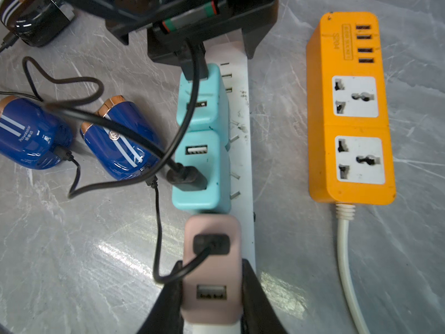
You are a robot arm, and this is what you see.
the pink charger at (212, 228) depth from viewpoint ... 8.6 cm
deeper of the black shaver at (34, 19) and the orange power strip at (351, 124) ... The black shaver
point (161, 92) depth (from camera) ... 19.7 cm
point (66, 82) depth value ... 20.4 cm
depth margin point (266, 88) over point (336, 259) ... 2.9 cm
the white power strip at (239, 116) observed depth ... 16.3 cm
